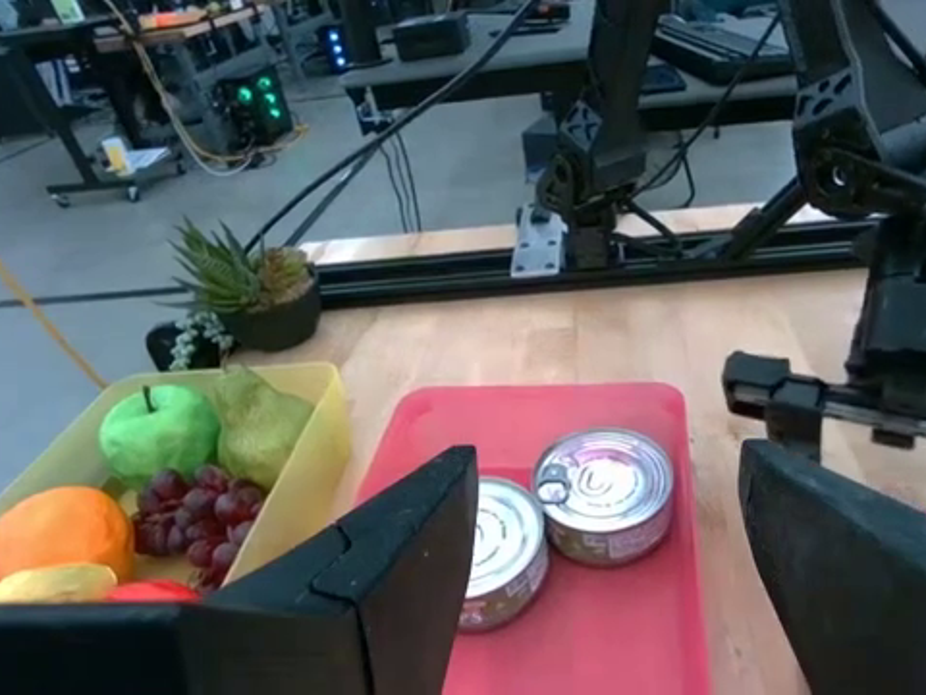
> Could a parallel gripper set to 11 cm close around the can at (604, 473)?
yes
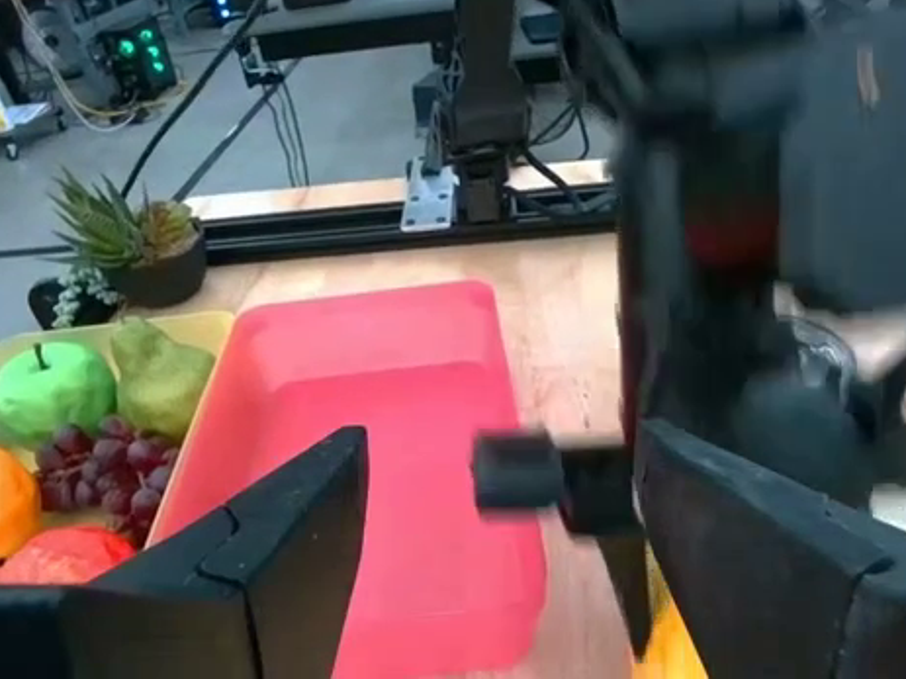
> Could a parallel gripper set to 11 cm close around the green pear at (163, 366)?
yes
